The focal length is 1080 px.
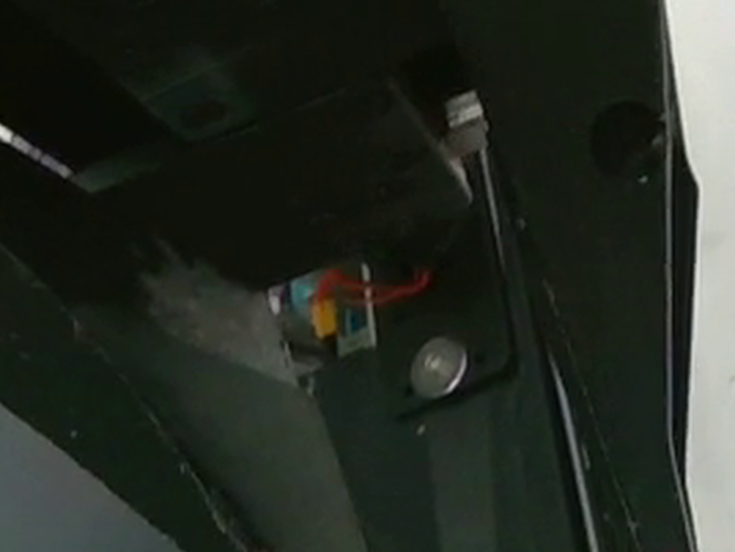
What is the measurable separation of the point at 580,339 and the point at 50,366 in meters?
0.06

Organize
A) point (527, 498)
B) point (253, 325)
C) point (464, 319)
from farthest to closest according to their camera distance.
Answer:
point (464, 319), point (527, 498), point (253, 325)

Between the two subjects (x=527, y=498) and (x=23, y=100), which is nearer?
(x=23, y=100)

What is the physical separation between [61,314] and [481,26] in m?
0.05

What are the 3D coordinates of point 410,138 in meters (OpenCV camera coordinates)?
(0.006, -0.019, 0.150)

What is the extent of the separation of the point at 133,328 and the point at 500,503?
1.081 feet

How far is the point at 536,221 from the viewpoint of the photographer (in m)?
0.11

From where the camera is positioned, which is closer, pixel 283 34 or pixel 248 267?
pixel 283 34

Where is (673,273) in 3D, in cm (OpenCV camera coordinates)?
(3.3, 0.0, 11.5)

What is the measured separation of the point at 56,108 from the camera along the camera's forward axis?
0.13 meters

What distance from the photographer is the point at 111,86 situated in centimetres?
13.4

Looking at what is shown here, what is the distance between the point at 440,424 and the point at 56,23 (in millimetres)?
375

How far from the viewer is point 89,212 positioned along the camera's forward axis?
131 mm

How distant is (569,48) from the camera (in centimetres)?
9.8

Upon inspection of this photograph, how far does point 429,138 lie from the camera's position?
15.3cm

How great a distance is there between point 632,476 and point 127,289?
2.50 inches

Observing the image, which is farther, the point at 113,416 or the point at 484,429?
the point at 484,429

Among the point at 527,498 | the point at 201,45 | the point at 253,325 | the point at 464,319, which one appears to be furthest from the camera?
the point at 464,319

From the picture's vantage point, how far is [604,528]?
0.40 m

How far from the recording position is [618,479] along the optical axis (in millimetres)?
123

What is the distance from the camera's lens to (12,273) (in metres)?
0.11

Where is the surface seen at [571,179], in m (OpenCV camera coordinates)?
(0.020, -0.009, 0.106)
